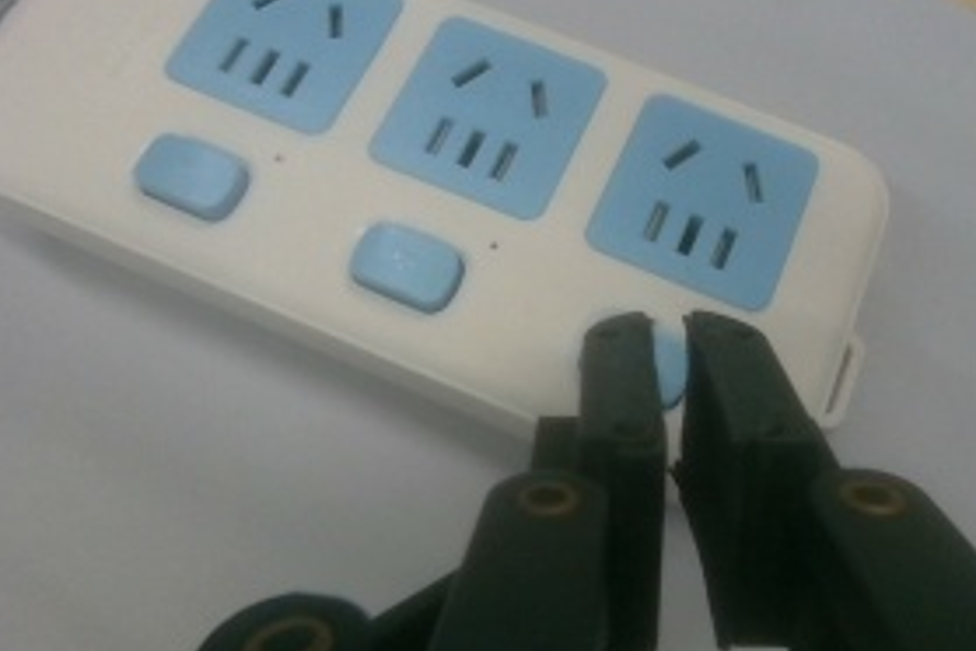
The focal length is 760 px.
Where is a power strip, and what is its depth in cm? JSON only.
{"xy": [407, 176], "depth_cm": 13.6}
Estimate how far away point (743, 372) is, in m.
0.087
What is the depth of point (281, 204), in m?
0.133
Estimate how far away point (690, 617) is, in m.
0.145
